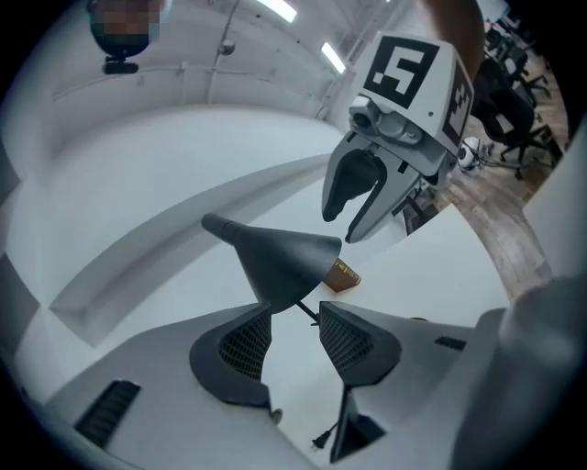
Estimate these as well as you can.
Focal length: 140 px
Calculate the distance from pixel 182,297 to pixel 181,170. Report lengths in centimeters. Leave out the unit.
54.6

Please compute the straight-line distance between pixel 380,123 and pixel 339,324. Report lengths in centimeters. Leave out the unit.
16.0

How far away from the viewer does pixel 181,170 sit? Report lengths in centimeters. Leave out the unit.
49.4

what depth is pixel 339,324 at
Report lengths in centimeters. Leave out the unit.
7.5

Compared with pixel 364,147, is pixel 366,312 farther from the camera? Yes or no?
No.

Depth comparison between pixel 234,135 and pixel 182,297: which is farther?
pixel 234,135

